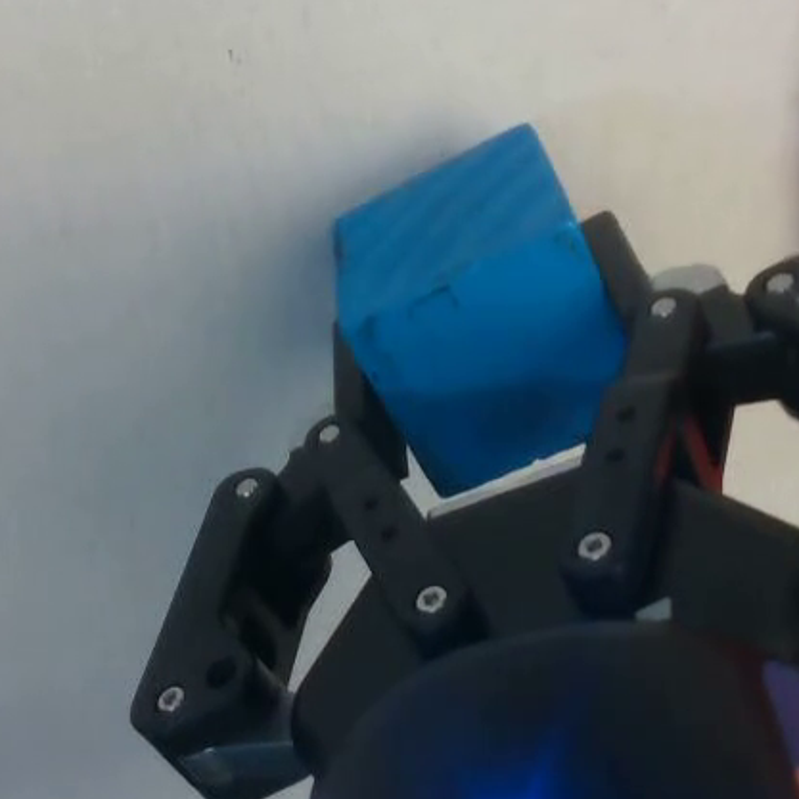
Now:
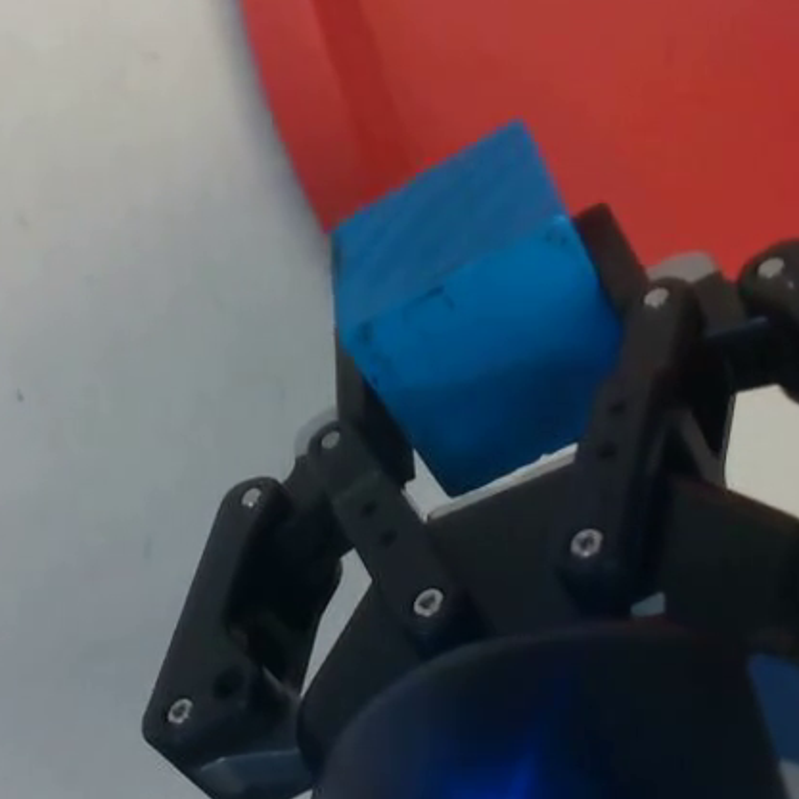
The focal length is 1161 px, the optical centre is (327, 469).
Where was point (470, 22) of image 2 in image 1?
out of view
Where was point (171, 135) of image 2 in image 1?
[702, 95]
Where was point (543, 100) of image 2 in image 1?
out of view
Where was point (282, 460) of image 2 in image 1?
hidden
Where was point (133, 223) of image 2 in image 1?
[596, 203]
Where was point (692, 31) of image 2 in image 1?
out of view
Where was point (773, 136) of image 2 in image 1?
out of view
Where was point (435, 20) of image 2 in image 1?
out of view
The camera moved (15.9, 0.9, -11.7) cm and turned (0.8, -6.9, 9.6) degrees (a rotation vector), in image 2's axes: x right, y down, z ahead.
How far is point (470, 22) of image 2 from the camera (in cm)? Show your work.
Same point in image 1: out of view, so can't triangulate
Depth by eye ≈ 37.0 cm
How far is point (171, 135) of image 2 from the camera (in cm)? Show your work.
Same point in image 1: (702, 95)
Lens distortion: small
Corrected for the turn = (702, 95) rotated by (-0.8, 6.9, -9.6) degrees = (790, 25)
Disparity in x = 790 - 171 = 619 px
Pixels from centre = 790 - 327 = 463 px
Depth = (focal length · move right - pixels from centre · move ahead) / disparity = (1161 · 15.9 - 463 · (-11.7)) / 619 = (18459.9 - (-5417.1)) / 619 = 23877 / 619 = 38.6 cm
